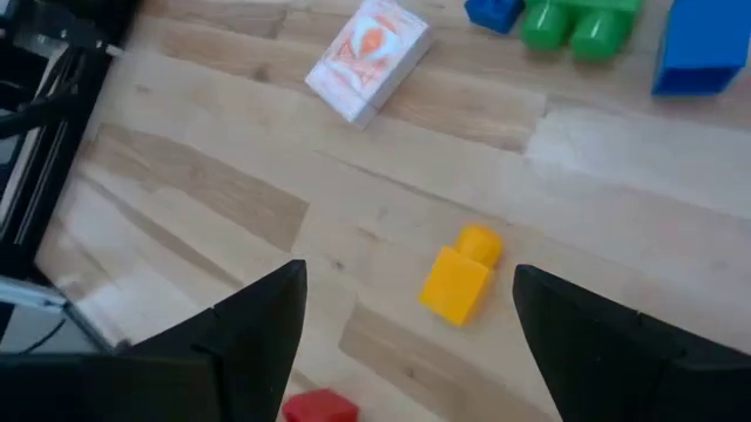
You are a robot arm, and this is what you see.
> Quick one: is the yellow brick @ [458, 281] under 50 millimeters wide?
Yep.
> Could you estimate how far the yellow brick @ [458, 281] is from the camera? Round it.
It's 0.22 meters away.
